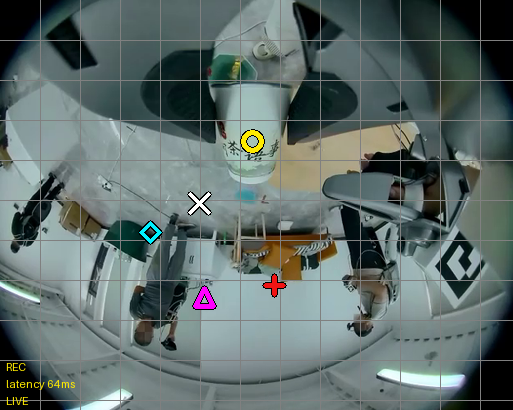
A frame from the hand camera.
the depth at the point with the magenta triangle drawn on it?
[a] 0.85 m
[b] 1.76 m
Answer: [b] 1.76 m
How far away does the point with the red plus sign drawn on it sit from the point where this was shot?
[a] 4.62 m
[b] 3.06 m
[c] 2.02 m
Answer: [c] 2.02 m
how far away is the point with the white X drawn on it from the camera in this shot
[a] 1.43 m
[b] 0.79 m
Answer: [a] 1.43 m
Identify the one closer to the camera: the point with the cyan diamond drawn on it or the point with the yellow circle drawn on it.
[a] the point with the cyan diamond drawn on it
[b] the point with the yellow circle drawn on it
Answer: [b] the point with the yellow circle drawn on it
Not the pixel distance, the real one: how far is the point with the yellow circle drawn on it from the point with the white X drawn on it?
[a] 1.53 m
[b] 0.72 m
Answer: [a] 1.53 m
